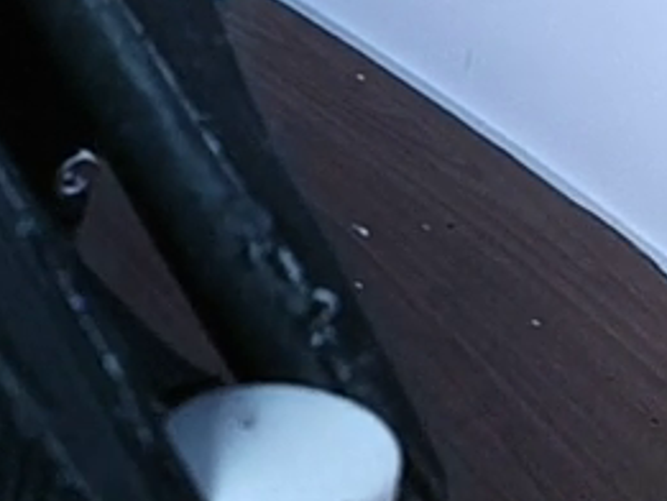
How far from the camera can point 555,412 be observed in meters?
0.524

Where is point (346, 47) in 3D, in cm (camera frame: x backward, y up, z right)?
(-82.8, 19.6, 1.4)

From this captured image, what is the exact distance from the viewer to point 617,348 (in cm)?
57.3

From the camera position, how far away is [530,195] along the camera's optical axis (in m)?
0.685

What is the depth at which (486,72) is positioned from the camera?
0.748m

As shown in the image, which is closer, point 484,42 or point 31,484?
point 31,484

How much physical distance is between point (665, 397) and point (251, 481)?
1.809 ft

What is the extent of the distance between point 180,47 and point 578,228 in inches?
24.81

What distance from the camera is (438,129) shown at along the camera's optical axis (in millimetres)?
737

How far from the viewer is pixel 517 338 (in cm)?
56.6

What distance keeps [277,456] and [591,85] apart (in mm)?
670

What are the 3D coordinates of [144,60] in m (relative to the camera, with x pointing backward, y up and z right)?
(-0.065, 0.015, -0.014)

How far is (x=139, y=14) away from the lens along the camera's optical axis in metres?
0.066

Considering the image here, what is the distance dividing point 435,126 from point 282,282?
2.280ft

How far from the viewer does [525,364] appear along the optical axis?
551 mm

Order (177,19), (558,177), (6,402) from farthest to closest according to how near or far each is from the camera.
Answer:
(558,177), (177,19), (6,402)

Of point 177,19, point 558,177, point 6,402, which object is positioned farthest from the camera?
point 558,177

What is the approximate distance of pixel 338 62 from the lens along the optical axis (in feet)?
2.632

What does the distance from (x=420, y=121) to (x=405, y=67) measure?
95mm

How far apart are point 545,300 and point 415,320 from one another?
0.334 feet

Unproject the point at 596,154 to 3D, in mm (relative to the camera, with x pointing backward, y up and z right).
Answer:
(-690, 80, 216)

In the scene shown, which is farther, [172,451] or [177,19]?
[177,19]
